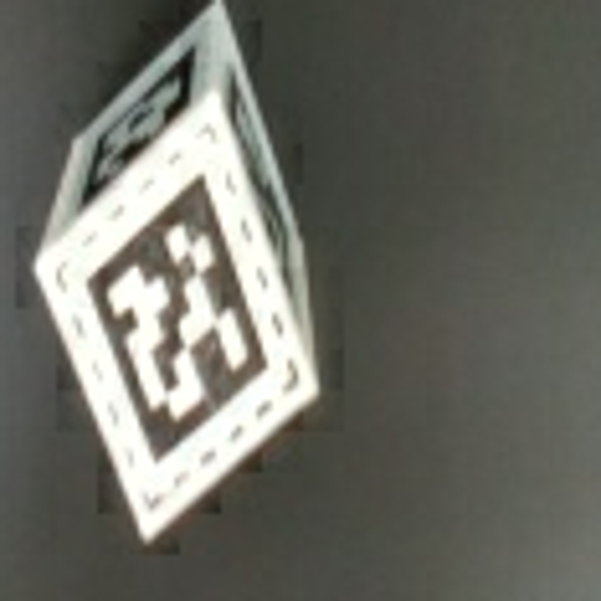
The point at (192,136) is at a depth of 4.4 in.
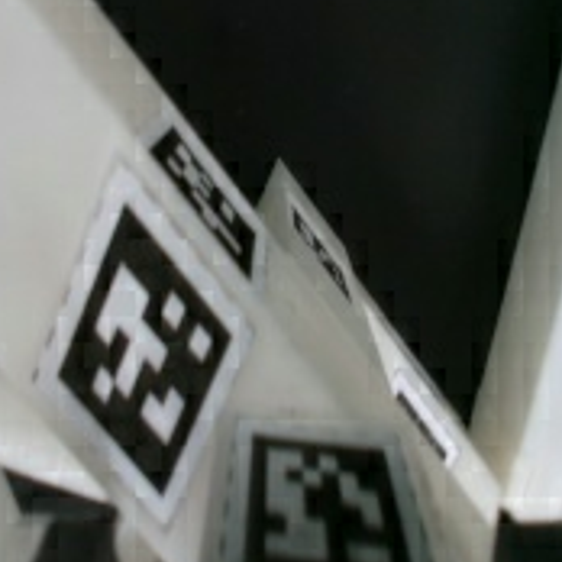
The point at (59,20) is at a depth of 3.1 in.
